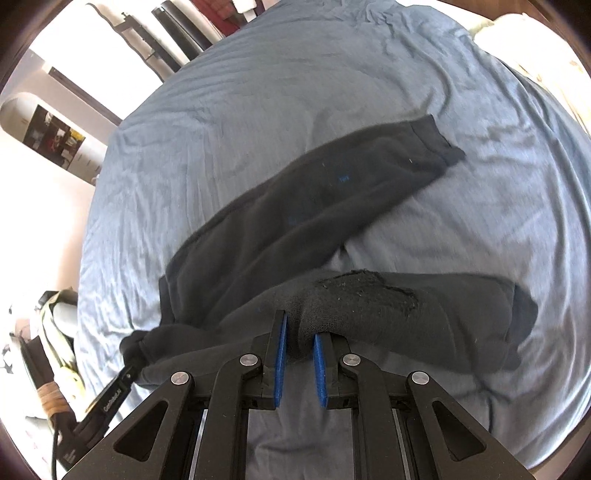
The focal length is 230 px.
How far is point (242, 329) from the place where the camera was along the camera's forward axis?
0.194 meters

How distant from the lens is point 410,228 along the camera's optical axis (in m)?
0.253

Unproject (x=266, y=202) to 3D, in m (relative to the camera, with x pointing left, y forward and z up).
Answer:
(0.046, 0.317, 0.076)

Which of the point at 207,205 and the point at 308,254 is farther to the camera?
the point at 207,205

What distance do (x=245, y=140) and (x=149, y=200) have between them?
295 mm

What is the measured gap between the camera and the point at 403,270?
0.242 meters

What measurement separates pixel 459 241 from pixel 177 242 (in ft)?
1.468

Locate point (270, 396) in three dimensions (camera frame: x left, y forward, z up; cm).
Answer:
(0.9, 6.3, -4.5)

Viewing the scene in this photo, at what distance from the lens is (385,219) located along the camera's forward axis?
0.268 metres

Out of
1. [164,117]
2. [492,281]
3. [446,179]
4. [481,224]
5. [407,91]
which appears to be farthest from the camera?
[164,117]

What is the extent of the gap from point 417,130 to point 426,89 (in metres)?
0.127

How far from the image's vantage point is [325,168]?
0.301m

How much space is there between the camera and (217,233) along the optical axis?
333 mm

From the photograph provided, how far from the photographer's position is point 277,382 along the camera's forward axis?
7.1 cm

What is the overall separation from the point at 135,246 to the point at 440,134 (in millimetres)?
656

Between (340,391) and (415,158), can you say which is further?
(415,158)

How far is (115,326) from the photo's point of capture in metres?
0.423

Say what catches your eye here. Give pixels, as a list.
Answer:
- pillow (509, 22)
